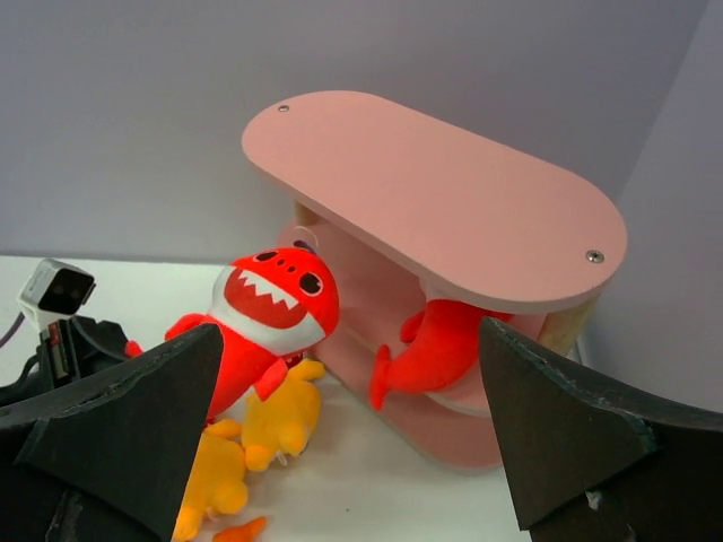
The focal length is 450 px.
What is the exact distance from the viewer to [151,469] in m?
0.102

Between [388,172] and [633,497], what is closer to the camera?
[633,497]

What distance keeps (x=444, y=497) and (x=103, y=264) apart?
748 millimetres

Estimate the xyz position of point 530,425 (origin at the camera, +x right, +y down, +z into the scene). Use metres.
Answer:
(0.039, 0.035, 0.103)

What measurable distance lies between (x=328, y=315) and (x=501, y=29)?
0.394 meters

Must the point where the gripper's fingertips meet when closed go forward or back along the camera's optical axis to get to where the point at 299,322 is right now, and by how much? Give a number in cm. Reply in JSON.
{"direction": "forward", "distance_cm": 23.0}

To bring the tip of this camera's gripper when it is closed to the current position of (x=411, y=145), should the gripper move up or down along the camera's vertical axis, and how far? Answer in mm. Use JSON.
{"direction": "up", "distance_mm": 147}

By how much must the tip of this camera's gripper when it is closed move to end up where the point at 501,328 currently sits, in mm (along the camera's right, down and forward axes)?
(45, -4, -20)

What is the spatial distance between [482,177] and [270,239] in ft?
1.586

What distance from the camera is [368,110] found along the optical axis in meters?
0.495

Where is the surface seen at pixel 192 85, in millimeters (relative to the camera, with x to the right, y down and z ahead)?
(-234, -259, 606)

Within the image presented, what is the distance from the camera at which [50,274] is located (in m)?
0.388

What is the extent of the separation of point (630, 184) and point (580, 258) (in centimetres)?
38.9

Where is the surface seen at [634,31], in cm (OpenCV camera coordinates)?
(30.9, -27.7, 50.3)

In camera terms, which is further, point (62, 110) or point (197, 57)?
point (62, 110)

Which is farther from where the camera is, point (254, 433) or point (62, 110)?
point (62, 110)

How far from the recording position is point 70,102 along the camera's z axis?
64.5 centimetres

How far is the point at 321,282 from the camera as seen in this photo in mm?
401

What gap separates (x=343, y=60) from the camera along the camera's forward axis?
0.562 m

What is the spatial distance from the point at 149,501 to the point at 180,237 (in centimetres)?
78.4

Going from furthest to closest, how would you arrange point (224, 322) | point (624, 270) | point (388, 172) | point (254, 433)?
1. point (624, 270)
2. point (254, 433)
3. point (388, 172)
4. point (224, 322)

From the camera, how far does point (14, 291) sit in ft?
2.718

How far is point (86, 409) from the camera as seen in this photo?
0.079 metres

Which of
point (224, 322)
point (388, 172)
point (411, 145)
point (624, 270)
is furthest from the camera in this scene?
point (624, 270)

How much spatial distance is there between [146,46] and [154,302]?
420mm

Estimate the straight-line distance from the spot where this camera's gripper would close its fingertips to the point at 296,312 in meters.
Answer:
0.235

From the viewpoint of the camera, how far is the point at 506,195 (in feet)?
1.244
